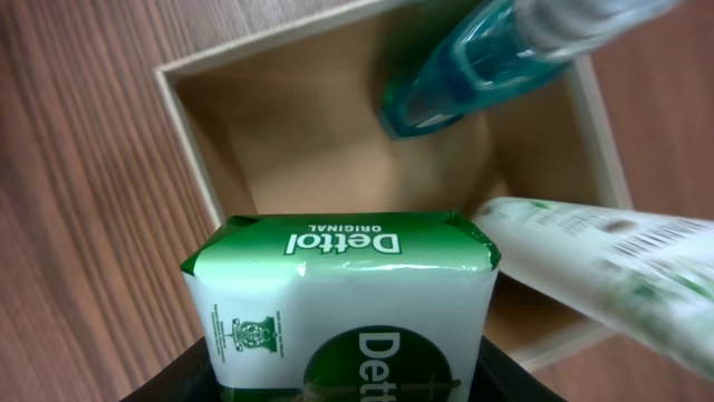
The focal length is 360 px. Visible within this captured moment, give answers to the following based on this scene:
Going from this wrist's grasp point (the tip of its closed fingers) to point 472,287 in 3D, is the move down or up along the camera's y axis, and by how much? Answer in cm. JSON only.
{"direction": "up", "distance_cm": 2.0}

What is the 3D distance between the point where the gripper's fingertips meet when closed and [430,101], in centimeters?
11.0

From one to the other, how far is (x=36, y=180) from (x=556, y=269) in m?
0.31

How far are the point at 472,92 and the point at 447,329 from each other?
0.330 feet

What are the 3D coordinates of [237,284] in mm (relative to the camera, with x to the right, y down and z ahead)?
(-20, 14, 62)

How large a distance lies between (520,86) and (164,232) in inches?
9.21

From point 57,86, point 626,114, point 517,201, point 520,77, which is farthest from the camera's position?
point 626,114

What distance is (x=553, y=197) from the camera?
0.710ft

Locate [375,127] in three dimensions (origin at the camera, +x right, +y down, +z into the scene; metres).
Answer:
(0.016, -0.052, 0.262)

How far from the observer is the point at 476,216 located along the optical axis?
9.44 inches

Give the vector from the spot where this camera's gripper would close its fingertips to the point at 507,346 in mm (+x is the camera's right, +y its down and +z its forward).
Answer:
(83, 44, 98)

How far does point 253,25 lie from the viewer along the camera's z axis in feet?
0.82

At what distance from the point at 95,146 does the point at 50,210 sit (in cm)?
5.2

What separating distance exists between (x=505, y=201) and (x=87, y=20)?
295mm

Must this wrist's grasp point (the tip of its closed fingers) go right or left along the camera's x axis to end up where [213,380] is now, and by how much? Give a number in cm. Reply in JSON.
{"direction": "left", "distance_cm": 2.7}

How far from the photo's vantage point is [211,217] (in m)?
0.15

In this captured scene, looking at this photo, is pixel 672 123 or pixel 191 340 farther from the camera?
pixel 672 123

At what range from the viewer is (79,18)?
236 mm

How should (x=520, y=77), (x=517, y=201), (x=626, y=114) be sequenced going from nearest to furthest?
(x=520, y=77), (x=517, y=201), (x=626, y=114)

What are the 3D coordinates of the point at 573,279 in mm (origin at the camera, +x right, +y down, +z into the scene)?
(85, 31, 139)

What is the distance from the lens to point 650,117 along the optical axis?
0.956ft

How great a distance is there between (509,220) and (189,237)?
0.682 ft

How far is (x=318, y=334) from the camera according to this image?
65 millimetres

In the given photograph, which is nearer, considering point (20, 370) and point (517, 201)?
point (517, 201)

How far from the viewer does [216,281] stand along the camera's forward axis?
62 mm

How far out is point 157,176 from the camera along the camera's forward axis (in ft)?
0.81
